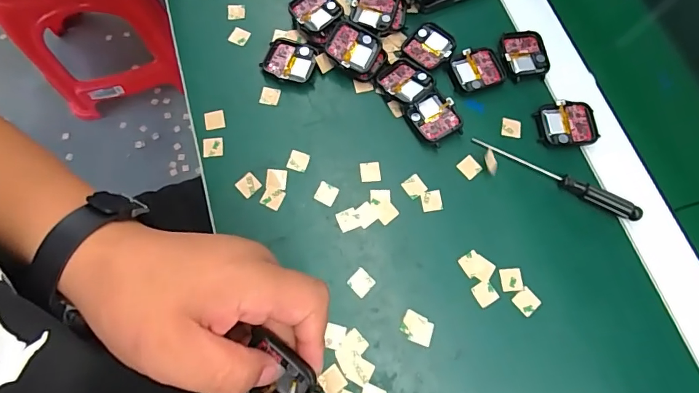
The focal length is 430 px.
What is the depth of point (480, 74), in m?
0.37
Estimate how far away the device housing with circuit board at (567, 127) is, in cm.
35.4
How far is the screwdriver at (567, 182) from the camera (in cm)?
33.7
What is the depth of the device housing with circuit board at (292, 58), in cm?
37.0
